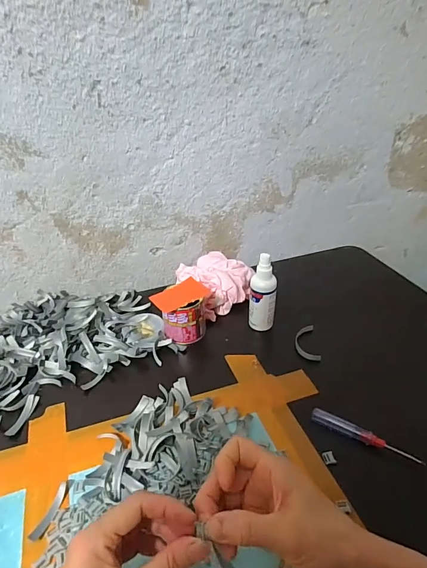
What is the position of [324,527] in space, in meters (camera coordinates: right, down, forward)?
(0.079, 0.174, 0.249)

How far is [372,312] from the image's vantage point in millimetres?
812

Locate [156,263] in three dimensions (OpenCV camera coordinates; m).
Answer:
(-0.104, -0.038, 0.641)

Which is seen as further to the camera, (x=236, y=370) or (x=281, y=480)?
(x=236, y=370)

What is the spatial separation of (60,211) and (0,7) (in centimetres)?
24.6

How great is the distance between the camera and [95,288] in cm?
62.3

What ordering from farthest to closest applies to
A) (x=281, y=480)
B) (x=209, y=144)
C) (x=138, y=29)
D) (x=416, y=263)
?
(x=416, y=263), (x=209, y=144), (x=138, y=29), (x=281, y=480)

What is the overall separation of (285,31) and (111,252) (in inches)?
16.95

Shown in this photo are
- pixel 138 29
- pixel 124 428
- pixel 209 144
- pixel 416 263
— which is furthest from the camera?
pixel 416 263

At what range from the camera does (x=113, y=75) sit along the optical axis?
0.47 m

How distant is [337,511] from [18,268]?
0.54 meters

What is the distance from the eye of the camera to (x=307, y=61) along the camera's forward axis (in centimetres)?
54.4

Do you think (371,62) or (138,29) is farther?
(371,62)

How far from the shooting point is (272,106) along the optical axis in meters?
0.56

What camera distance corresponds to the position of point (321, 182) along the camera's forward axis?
679 mm

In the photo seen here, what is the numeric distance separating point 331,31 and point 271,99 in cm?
12.8

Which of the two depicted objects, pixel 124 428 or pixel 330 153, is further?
pixel 330 153

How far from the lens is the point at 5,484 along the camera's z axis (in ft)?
1.23

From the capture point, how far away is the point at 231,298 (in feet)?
1.94

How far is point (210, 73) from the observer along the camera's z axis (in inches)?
19.97

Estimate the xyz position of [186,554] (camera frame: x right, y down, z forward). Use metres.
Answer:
(-0.019, 0.191, 0.247)

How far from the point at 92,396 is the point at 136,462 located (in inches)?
5.17

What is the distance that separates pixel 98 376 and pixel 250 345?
0.25 meters
